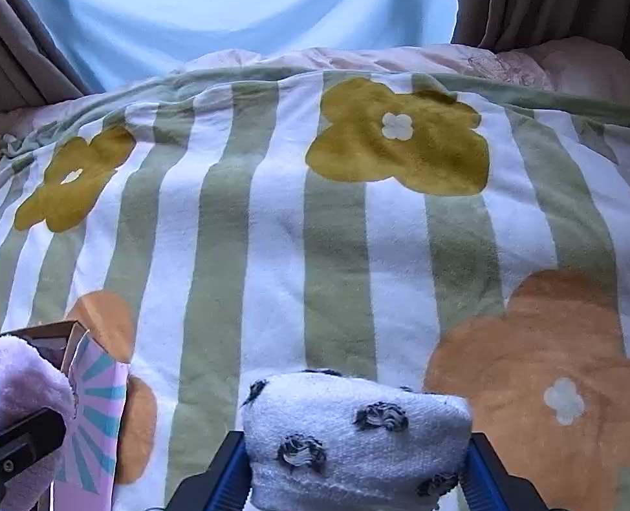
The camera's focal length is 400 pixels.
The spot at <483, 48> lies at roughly 70.1cm from the camera.
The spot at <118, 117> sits 65.7cm from the camera.
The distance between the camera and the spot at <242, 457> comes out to 9.8cm.
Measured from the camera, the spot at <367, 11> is 85.4cm away.
